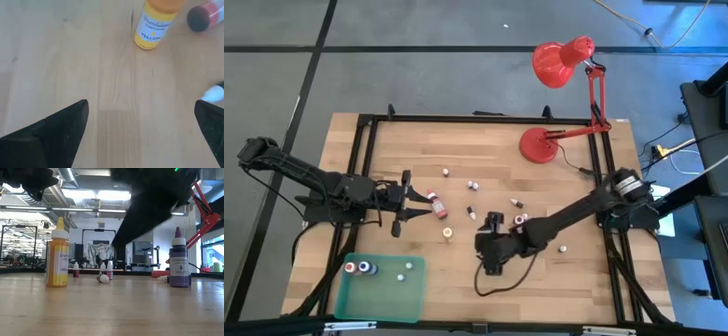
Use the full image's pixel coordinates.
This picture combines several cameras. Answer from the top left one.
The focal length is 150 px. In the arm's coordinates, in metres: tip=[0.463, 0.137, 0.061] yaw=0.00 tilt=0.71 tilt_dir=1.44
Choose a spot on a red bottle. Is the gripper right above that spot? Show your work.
Red bottle: at (215, 11)
Where the gripper would land: (129, 119)
Error right in the image ≈ 0.107 m
Error up in the image ≈ 0.133 m
Image right, in the arm's axes = (cos(yaw), sin(yaw)) = (cos(0.00), sin(0.00)) = (1.000, 0.000)
Image up, in the arm's axes = (-sin(yaw), cos(yaw)) = (0.000, 1.000)
Move = error right × image right + error up × image up = 0.107 × (1.000, 0.000) + 0.133 × (0.000, 1.000) = (0.107, 0.133) m
New position = tip + move = (0.463, 0.137) + (0.107, 0.133) = (0.570, 0.270) m
Distance to move = √(0.107² + 0.133²) = 0.171 m
Lined up (within 0.02 m)? 0.171 ≥ 0.02, so no
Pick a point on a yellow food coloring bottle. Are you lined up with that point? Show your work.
Yellow food coloring bottle: at (157, 23)
Where the gripper would land: (129, 119)
Error right in the image ≈ 0.021 m
Error up in the image ≈ 0.086 m
Image right, in the arm's axes = (cos(yaw), sin(yaw)) = (cos(0.00), sin(0.00)) = (1.000, 0.000)
Image up, in the arm's axes = (-sin(yaw), cos(yaw)) = (0.000, 1.000)
Move = error right × image right + error up × image up = 0.021 × (1.000, 0.000) + 0.086 × (0.000, 1.000) = (0.021, 0.086) m
New position = tip + move = (0.463, 0.137) + (0.021, 0.086) = (0.484, 0.223) m
Distance to move = √(0.021² + 0.086²) = 0.089 m
Lined up (within 0.02 m)? 0.089 ≥ 0.02, so no
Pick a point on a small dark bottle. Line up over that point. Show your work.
Small dark bottle: at (220, 90)
Where the gripper would land: (129, 119)
Error right in the image ≈ 0.108 m
Error up in the image ≈ 0.034 m
Image right, in the arm's axes = (cos(yaw), sin(yaw)) = (cos(0.00), sin(0.00)) = (1.000, 0.000)
Image up, in the arm's axes = (-sin(yaw), cos(yaw)) = (0.000, 1.000)
Move = error right × image right + error up × image up = 0.108 × (1.000, 0.000) + 0.034 × (0.000, 1.000) = (0.108, 0.034) m
New position = tip + move = (0.463, 0.137) + (0.108, 0.034) = (0.571, 0.171) m
Distance to move = √(0.108² + 0.034²) = 0.113 m
Lined up to begin with (within 0.02 m)? 0.113 ≥ 0.02, so no
